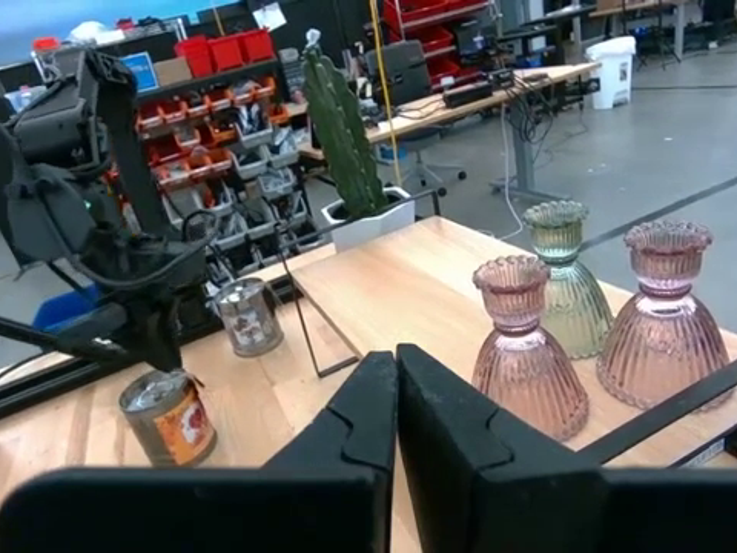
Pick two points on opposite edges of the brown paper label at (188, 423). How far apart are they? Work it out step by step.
Actual size ≈ 4.9 cm
Edges: (163, 437), (205, 415)
Size in pixels = √((205 − 163)² + (437 − 415)²) = 47 px
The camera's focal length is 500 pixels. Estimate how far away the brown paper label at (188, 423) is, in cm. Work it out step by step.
Distance = focal length × actual size / size in pixels = 500 × 4.9 / 47 = 52.1 cm
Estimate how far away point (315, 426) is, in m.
0.07
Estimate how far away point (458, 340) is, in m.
0.38
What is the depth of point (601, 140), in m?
3.85
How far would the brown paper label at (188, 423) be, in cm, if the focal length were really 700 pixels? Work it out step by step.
Distance = focal length × actual size / size in pixels = 700 × 4.9 / 47 = 73.0 cm
